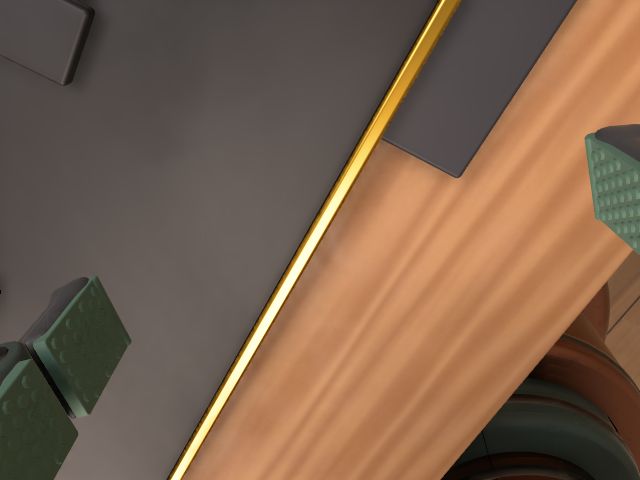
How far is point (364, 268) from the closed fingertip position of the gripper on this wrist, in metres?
0.104

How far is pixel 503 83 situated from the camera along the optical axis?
227mm

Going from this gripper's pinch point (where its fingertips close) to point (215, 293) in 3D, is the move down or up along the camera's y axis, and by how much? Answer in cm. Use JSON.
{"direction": "down", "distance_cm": 2.2}

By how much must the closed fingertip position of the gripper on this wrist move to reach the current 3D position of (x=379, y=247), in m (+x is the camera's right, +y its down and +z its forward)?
(0.021, 0.002, 0.098)

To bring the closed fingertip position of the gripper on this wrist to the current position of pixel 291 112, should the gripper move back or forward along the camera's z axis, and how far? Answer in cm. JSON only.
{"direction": "forward", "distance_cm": 6.0}

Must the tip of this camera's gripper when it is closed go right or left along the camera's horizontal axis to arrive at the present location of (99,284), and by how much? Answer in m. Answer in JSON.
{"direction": "left", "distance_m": 0.069}

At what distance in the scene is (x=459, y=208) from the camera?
0.851 feet

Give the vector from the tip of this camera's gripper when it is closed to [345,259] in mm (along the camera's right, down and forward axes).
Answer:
(6, 7, 101)

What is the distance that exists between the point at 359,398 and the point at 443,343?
0.052 meters

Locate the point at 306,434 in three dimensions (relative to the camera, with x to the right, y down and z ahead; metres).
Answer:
(-0.007, 0.102, 0.315)

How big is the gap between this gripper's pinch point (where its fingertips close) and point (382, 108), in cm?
7.5

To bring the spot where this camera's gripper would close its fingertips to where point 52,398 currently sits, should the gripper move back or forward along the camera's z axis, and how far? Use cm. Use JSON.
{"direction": "back", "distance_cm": 2.8}

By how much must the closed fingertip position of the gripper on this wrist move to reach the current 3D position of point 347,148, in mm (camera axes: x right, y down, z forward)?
(5, -37, 66)

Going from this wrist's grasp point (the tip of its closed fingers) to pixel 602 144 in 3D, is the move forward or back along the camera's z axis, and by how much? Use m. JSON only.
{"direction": "back", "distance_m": 0.024}

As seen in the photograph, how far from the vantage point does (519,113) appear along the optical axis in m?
0.241

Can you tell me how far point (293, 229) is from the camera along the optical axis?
0.252 m

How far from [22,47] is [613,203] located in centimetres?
19.8

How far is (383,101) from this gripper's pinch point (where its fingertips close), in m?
0.077

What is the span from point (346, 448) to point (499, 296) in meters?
0.116

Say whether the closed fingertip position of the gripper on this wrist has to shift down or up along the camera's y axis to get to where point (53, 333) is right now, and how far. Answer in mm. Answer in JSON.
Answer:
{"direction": "down", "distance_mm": 21}
